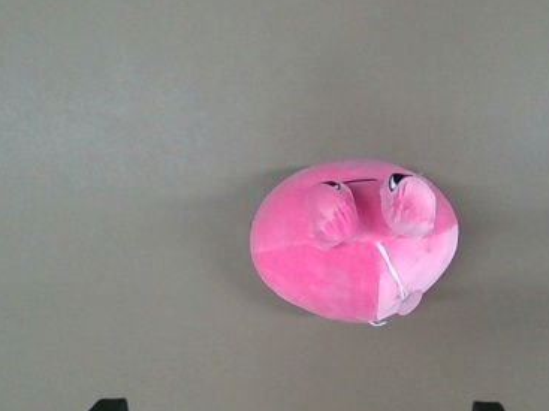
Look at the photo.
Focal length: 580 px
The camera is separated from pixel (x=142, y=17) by 60cm.
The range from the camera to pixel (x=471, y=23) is 59cm.
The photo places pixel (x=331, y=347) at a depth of 62cm.
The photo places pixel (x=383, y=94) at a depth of 60cm.
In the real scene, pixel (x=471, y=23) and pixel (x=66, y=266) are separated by 49cm, point to point.
